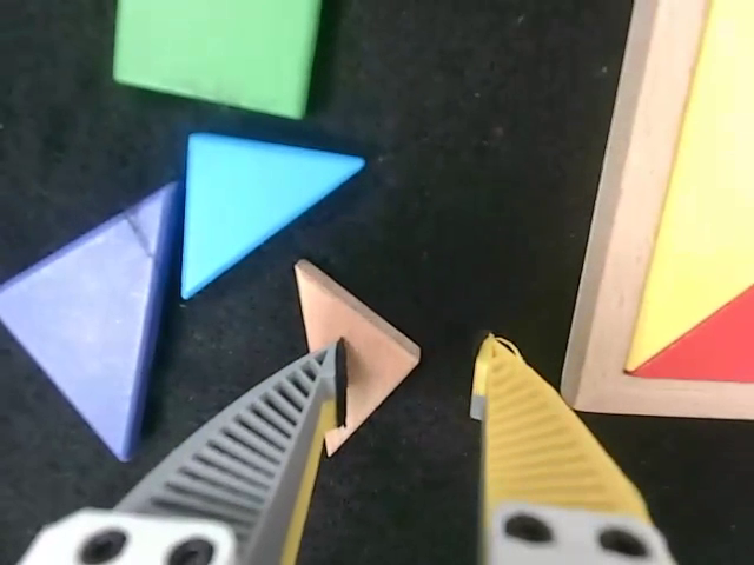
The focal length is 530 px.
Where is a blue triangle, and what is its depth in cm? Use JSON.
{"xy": [249, 200], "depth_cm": 10.4}
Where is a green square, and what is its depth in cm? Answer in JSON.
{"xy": [217, 53], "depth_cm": 9.7}
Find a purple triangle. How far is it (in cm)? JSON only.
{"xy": [90, 318], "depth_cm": 11.0}
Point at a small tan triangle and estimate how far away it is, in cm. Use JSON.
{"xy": [354, 347], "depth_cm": 11.9}
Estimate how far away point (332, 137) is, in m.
0.110
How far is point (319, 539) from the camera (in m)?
0.139
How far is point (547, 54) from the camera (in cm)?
10.8
